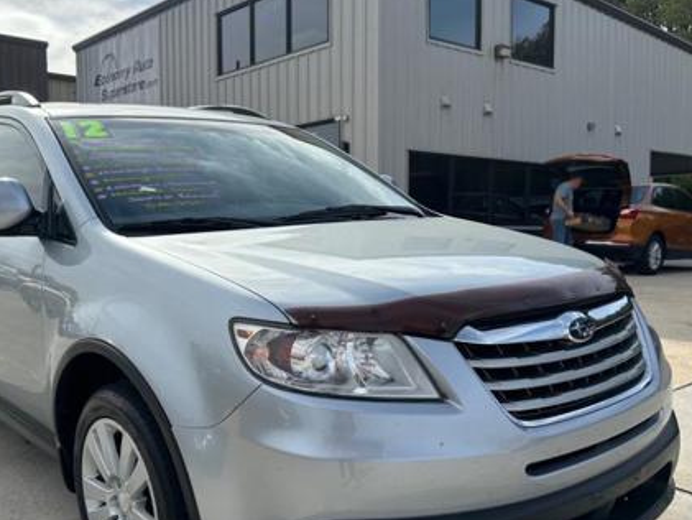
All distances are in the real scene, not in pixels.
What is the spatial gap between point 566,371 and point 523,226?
1326 cm

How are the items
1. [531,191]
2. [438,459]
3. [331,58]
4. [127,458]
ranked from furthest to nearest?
[531,191]
[331,58]
[127,458]
[438,459]

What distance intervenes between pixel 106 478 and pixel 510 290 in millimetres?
1334

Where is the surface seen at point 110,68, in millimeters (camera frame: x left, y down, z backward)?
(5847, -4763, -18114)

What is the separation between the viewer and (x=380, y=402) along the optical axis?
1.70 m

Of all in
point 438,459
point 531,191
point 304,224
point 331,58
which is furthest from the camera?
point 531,191

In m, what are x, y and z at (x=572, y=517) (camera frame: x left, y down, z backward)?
(-0.56, 0.64, -1.84)

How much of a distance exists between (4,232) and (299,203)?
108cm

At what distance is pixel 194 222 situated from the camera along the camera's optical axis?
2.49 m

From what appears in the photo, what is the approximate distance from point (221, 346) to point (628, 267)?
1265 centimetres

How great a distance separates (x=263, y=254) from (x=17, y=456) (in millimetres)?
2176

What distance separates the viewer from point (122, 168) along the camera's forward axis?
105 inches

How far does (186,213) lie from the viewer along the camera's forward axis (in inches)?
100

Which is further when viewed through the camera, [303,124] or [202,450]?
[303,124]

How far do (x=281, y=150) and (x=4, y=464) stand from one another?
6.48ft

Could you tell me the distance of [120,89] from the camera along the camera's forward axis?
17684mm

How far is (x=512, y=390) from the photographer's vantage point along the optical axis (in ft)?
5.97

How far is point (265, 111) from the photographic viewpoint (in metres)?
13.9

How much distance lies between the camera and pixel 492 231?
9.34 ft

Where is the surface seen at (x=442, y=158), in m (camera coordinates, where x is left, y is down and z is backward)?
(-1.68, -1.76, -13.02)

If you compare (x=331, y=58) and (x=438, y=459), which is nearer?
(x=438, y=459)

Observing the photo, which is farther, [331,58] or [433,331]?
[331,58]

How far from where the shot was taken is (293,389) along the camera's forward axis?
67.0 inches
